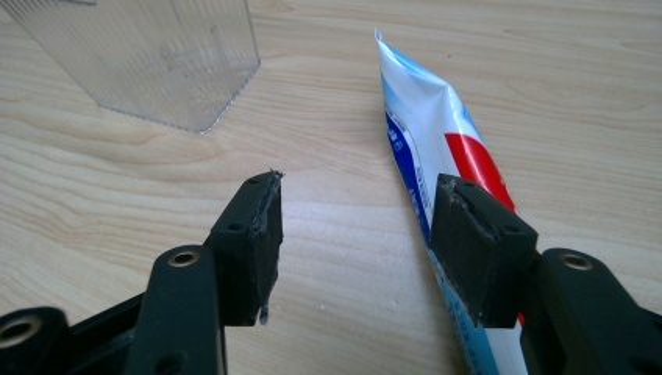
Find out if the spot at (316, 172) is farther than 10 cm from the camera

yes

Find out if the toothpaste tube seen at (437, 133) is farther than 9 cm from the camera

yes

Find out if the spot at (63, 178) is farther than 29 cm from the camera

no

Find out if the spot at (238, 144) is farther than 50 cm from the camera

no

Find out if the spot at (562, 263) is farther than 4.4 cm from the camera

yes

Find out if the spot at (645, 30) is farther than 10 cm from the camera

yes

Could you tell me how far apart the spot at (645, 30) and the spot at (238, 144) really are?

29.3 cm

